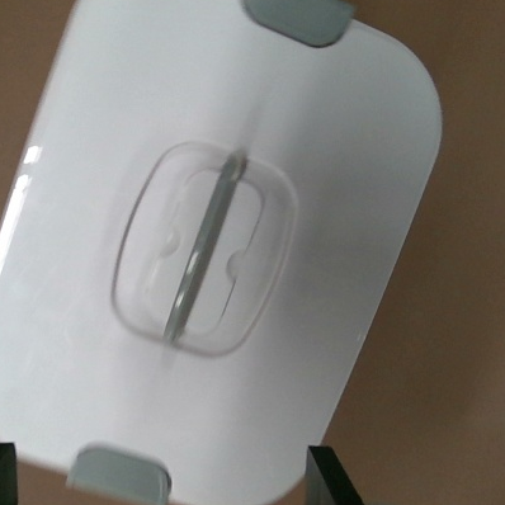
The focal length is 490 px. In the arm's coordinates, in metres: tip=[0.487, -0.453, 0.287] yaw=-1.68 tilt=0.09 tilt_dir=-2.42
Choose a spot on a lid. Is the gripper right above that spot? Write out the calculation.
Lid: at (89, 278)
Where the gripper would land: (162, 340)
Error right in the picture ≈ -0.043 m
Error up in the picture ≈ 0.040 m
Picture right, in the arm's axes = (cos(yaw), sin(yaw)) = (cos(-1.68), sin(-1.68)) = (-0.109, -0.994)
Picture up, in the arm's axes = (-sin(yaw), cos(yaw)) = (0.994, -0.109)
Move = error right × picture right + error up × picture up = -0.043 × (-0.109, -0.994) + 0.040 × (0.994, -0.109) = (0.044, 0.038) m
Goal = tip + move = (0.487, -0.453) + (0.044, 0.038) = (0.531, -0.415) m
Distance to move = √(0.044² + 0.038²) = 0.058 m
Lined up (within 0.02 m)? 0.058 ≥ 0.02, so no
